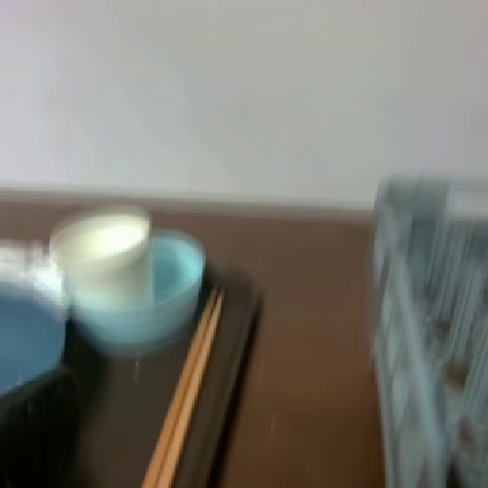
- The white cup — how far ahead of the fingertips along the approach axis, in centimetres? A rough figure will do.
- 26 cm.
- In 3D, how far are the fingertips from the small light-blue bowl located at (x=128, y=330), in centimetres? A rough figure will do.
- 29 cm.
- What's the camera's distance to the brown tray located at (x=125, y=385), in centimetres? A rough figure will do.
- 33 cm.
